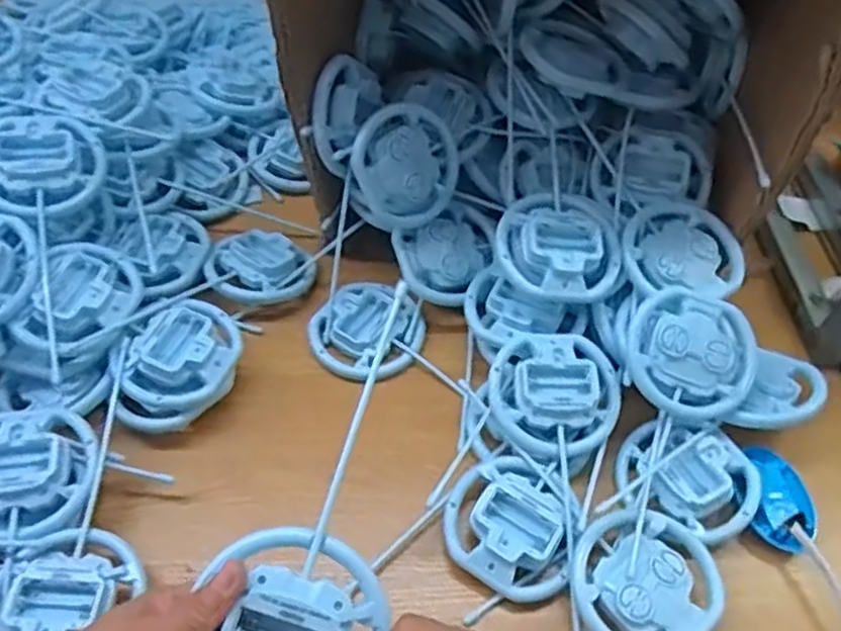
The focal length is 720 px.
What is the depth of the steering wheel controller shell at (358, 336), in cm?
65.6
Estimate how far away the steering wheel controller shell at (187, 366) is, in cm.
60.3
